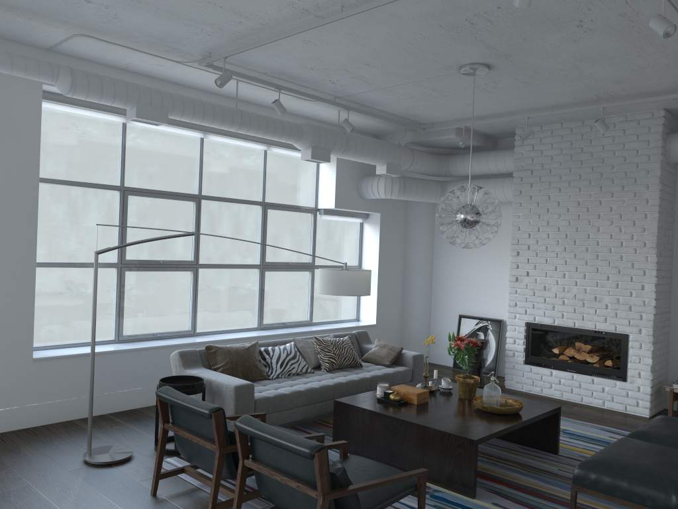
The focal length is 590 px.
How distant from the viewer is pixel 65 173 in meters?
18.3

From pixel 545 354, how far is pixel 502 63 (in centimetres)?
360

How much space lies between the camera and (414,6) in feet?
12.5

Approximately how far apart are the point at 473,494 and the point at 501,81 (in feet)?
11.7

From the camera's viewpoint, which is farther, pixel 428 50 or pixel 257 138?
pixel 257 138

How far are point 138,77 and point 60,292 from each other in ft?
46.0

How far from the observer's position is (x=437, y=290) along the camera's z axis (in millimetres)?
8683

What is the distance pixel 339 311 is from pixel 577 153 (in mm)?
24184

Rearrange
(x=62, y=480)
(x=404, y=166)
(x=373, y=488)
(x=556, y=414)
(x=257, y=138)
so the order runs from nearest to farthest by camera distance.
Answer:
(x=373, y=488) < (x=62, y=480) < (x=556, y=414) < (x=257, y=138) < (x=404, y=166)

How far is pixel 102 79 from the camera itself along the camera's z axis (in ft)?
15.3

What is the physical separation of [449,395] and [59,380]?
3.43m

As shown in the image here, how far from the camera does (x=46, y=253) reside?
17554 millimetres

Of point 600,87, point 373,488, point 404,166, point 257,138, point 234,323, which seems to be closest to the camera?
point 373,488

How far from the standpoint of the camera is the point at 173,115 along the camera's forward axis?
5.19 meters

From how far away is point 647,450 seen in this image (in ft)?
11.8

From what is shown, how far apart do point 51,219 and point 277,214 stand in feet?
37.1

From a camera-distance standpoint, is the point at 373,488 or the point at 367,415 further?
the point at 367,415

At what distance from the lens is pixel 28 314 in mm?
4988

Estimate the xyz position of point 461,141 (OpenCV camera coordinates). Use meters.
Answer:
(1.43, -1.32, 6.89)

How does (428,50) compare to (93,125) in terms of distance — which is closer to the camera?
(428,50)

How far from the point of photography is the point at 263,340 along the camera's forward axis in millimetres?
6851

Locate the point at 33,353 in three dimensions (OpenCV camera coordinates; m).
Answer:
(-2.71, 0.88, 5.21)

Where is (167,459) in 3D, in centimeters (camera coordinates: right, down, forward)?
(-128, 153, 437)
